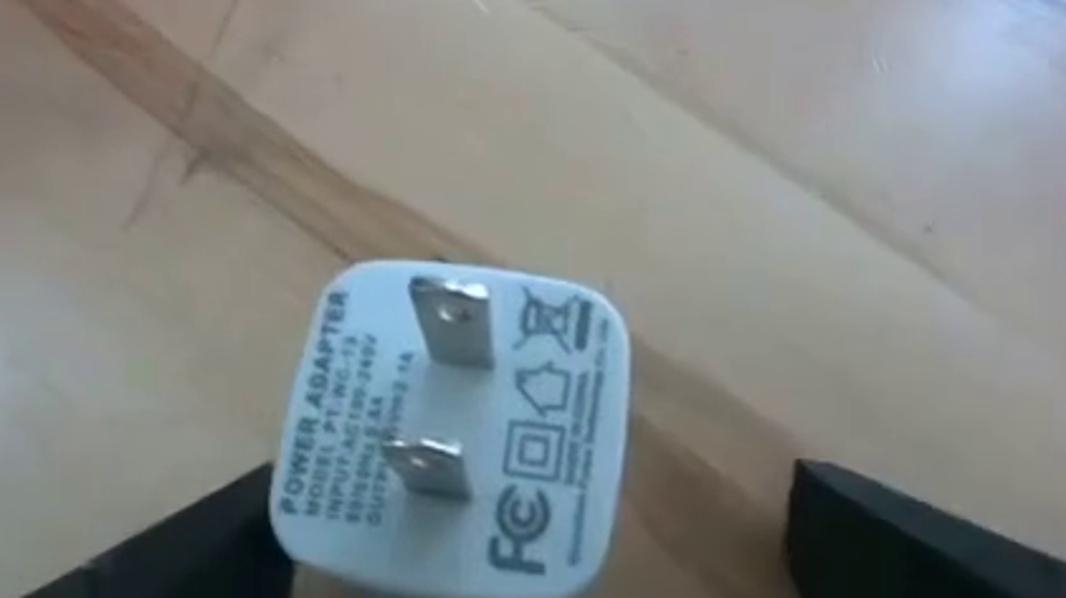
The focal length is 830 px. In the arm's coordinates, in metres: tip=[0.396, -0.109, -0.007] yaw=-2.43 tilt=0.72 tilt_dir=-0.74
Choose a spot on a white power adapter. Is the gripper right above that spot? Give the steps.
White power adapter: at (449, 447)
Spot straight below the gripper: (560, 502)
Error right in the image ≈ -0.009 m
Error up in the image ≈ -0.001 m
Image right, in the arm's axes = (cos(yaw), sin(yaw)) = (cos(-2.43), sin(-2.43)) = (-0.757, -0.653)
Image up, in the arm's axes = (-sin(yaw), cos(yaw)) = (0.653, -0.757)
Move = error right * image right + error up * image up = -0.009 * (-0.757, -0.653) + (-0.001) * (0.653, -0.757) = (0.006, 0.007) m
New position = tip + move = (0.396, -0.109) + (0.006, 0.007) = (0.402, -0.102) m
Distance to move = sqrt(0.006^2 + 0.007^2) = 0.009 m
Lined up (within 0.02 m)? 0.009 < 0.02, so yes
